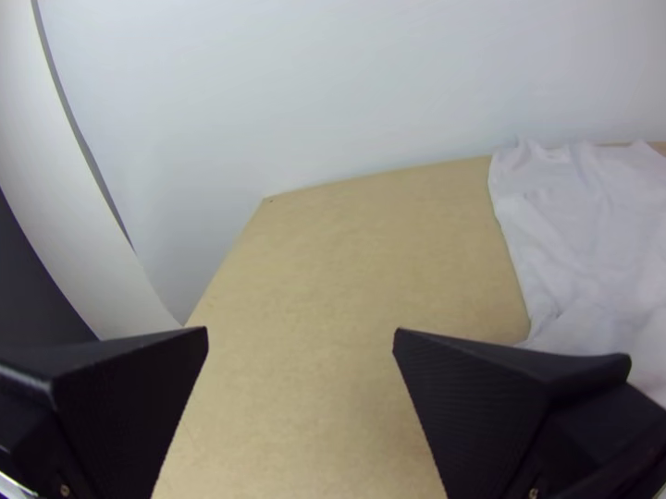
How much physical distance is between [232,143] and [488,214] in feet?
1.47

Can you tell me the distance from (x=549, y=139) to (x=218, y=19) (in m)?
0.64

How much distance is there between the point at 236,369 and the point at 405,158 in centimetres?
44.5

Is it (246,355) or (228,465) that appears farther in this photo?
(246,355)

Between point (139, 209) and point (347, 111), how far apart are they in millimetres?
514

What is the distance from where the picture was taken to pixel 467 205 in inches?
15.20

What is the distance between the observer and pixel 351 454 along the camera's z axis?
17.2 cm

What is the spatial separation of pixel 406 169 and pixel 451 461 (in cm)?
52.5

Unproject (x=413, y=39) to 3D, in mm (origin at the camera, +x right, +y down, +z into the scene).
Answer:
(139, -341, 427)

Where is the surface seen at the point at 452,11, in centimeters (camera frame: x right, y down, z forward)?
(20.9, -38.9, 39.0)

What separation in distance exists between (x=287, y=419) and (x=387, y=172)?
0.46 metres

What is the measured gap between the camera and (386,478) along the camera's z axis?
0.15 meters

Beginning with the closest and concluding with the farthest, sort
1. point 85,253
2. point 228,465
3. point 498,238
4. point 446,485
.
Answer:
point 446,485
point 228,465
point 498,238
point 85,253

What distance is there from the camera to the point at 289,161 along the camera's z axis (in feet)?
1.85

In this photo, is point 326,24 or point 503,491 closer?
point 503,491

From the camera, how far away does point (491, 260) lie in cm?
28.8

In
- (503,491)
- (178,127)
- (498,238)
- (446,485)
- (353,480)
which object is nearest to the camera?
(503,491)

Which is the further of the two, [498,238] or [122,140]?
[122,140]

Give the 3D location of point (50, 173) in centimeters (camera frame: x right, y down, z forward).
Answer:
(-78.6, -22.3, 61.7)

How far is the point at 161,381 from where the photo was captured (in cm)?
6.9

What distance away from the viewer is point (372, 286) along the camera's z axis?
1.017 feet

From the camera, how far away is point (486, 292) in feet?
0.84

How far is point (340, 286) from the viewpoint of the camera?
0.32 m
